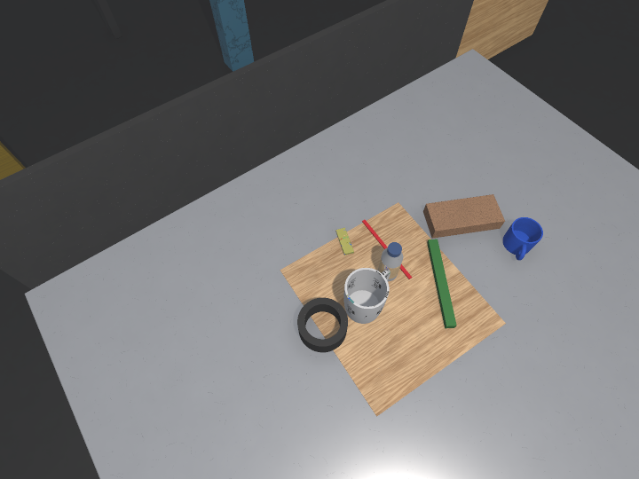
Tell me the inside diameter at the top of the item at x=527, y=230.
About 0.06 m
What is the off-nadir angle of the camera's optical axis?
About 29 deg
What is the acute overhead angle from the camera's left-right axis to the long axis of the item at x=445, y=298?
About 87 deg
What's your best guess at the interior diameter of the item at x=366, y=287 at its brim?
About 0.08 m
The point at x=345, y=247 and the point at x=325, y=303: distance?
About 0.17 m
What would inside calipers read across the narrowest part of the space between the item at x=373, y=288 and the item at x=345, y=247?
About 0.09 m
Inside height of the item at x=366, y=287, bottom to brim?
About 0.10 m
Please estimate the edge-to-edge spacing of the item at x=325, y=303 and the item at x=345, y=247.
About 0.13 m
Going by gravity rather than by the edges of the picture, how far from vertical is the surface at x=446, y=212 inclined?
About 90 deg
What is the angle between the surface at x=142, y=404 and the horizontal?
About 0 deg
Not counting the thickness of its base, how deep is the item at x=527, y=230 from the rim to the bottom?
About 0.05 m
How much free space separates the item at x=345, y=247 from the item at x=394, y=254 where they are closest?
About 0.07 m
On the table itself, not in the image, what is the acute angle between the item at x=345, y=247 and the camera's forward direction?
About 15 deg
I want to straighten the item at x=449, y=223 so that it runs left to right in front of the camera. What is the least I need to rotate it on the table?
About 9 deg
